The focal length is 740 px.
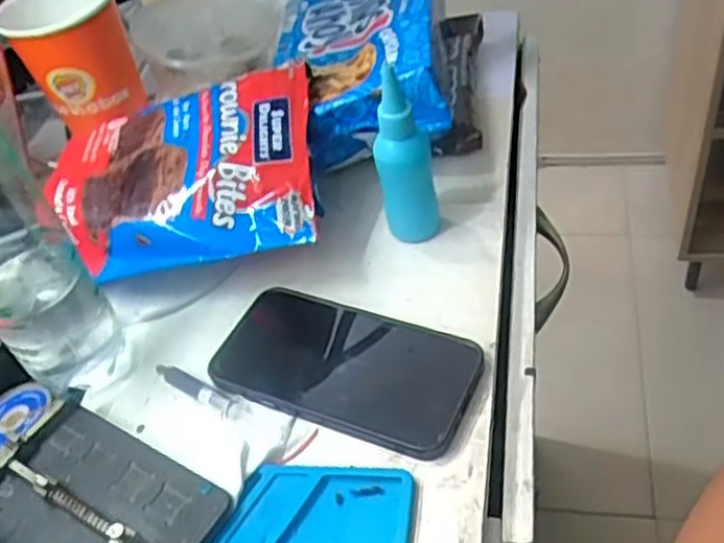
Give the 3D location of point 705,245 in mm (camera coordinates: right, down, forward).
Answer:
(629, -47, 1329)

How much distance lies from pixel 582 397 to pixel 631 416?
0.084m

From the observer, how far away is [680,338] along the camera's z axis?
51.54 inches

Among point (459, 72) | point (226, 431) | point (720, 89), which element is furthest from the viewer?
point (720, 89)

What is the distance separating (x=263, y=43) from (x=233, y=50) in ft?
0.152

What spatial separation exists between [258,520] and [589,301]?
3.347 ft

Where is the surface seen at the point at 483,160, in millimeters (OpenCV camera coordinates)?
(91, -83, 552)

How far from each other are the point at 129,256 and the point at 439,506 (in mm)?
265

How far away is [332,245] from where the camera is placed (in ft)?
1.675

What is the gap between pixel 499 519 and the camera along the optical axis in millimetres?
379

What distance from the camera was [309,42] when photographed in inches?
24.10

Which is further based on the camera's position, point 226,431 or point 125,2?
point 125,2

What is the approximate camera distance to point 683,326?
4.308ft

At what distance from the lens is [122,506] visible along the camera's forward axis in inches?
14.99

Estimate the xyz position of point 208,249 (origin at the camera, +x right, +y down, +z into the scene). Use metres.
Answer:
(-0.099, -0.015, 0.489)

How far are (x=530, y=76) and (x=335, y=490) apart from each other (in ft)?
1.423

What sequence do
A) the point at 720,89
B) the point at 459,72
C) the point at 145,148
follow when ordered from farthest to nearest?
the point at 720,89
the point at 459,72
the point at 145,148

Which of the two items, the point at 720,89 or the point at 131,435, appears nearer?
the point at 131,435

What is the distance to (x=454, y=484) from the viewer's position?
0.372 metres

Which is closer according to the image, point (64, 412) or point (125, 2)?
point (64, 412)

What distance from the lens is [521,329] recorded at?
1.482ft

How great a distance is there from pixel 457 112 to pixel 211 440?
0.300 m

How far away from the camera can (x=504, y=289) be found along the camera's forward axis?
18.40 inches
